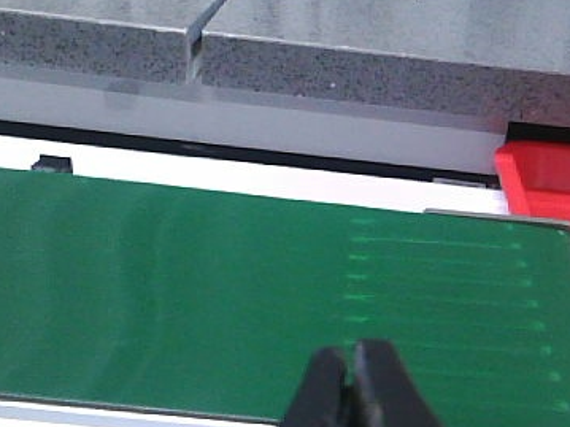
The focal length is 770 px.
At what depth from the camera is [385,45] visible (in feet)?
1.684

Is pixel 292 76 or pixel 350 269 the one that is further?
pixel 292 76

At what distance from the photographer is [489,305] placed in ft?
0.996

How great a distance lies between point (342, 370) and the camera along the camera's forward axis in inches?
4.12

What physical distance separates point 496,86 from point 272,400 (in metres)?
0.312

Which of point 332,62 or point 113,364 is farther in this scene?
point 332,62

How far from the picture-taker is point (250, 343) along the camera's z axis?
280mm

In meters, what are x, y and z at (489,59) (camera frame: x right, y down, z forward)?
(0.135, -0.101, 0.500)

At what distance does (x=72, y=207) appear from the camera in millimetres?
355

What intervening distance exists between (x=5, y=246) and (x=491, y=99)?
1.029 ft

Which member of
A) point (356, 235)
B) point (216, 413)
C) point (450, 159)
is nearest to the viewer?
point (216, 413)

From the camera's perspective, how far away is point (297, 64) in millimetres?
510

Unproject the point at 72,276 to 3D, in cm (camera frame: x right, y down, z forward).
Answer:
(-8.2, 2.4, 31.1)

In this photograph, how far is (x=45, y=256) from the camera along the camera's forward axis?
32.3 cm

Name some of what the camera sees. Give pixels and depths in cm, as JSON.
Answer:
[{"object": "green conveyor belt", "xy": [157, 292], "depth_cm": 30.4}]

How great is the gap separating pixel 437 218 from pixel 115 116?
291mm

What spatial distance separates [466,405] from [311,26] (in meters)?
0.344

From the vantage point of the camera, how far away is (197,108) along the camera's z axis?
21.71 inches
